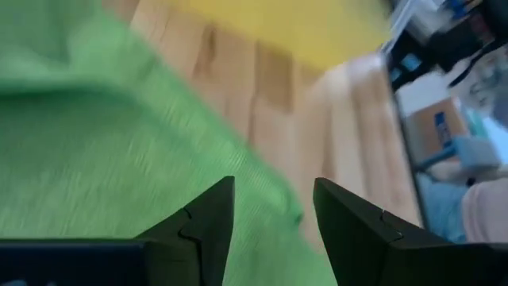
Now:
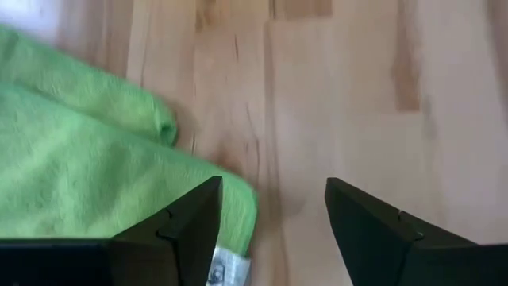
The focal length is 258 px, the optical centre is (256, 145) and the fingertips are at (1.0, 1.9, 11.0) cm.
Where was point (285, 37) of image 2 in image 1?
[264, 121]
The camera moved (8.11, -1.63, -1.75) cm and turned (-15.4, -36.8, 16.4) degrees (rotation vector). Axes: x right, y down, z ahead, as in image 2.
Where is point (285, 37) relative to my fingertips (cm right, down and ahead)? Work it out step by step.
Match in image 1: (264, 121)
Lens distortion: small
With the camera's turn undone = (264, 121) rotated by (15.4, 36.8, -16.4) degrees = (445, -4)
Disparity in x = 445 - 285 = 160 px
Pixels from centre = 445 - 256 = 189 px
Depth = (focal length · move right - pixels from centre · move ahead) / disparity = (258 · 8.11 - 189 · (-1.75)) / 160 = (2092.38 - (-330.75)) / 160 = 2423.13 / 160 = 15.1 cm
Right of the camera = (x - centre x) · depth / focal length = (285 - 256) · 15.1 / 258 = 1.7 cm
Down from the camera = (y - centre y) · depth / focal length = (37 - 145) · 15.1 / 258 = -6.3 cm
Offset = (right, down, depth) - fingertips = (1.7, -6.3, 15.1) - (1.0, 1.9, 11.0) = (0.7, -8.2, 4.1) cm
Would the fingertips close on that exact spot? no
